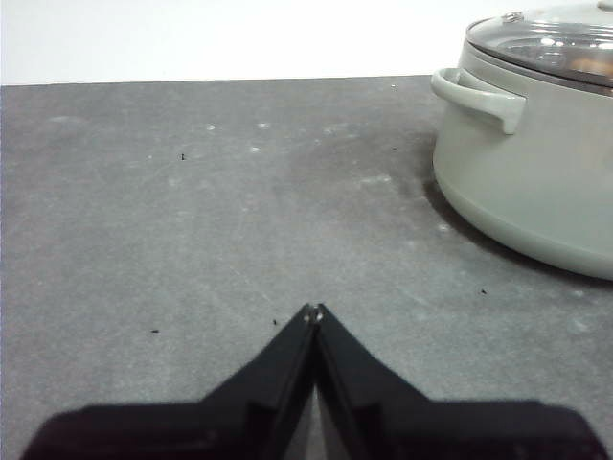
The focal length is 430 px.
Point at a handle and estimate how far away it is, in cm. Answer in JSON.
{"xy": [490, 100], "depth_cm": 27.2}
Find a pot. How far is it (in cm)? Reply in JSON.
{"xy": [524, 149], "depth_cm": 28.1}
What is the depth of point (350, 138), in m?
0.51
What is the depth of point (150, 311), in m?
0.28
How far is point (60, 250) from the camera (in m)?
0.33
